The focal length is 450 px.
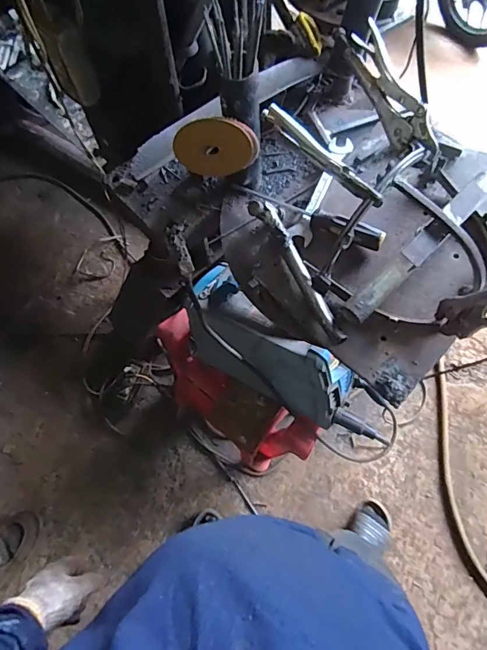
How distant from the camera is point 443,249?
24.64 inches

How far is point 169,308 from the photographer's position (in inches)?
47.89

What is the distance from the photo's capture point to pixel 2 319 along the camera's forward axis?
149.4cm

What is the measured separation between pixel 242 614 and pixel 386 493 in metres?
1.11

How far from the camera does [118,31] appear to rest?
71.9cm

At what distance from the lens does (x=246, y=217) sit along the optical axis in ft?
2.27

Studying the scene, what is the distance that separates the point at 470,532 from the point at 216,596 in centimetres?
118.8

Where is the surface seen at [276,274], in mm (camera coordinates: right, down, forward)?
(47, -72, 635)

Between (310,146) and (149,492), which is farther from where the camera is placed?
(149,492)

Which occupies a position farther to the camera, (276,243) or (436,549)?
(436,549)

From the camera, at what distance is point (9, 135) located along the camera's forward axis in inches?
65.83

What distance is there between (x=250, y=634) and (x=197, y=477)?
1.08 metres

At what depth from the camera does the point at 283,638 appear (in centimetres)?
28.5

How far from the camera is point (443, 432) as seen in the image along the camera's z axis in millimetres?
1333

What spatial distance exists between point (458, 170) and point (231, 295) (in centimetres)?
52.0

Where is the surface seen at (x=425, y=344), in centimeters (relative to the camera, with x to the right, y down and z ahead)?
(23.3, 2.4, 58.4)

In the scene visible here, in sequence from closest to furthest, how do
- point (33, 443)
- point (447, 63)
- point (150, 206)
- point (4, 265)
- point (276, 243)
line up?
point (276, 243), point (150, 206), point (33, 443), point (4, 265), point (447, 63)

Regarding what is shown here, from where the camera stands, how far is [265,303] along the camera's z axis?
63.1 centimetres

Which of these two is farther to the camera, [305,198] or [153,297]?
[153,297]

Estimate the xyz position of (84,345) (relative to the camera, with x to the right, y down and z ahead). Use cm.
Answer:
(-50.0, 6.2, 143.9)

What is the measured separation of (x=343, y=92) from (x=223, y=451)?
0.98m

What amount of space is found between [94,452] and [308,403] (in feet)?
2.31

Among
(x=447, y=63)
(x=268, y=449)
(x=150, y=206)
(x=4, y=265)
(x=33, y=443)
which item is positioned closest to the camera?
(x=150, y=206)
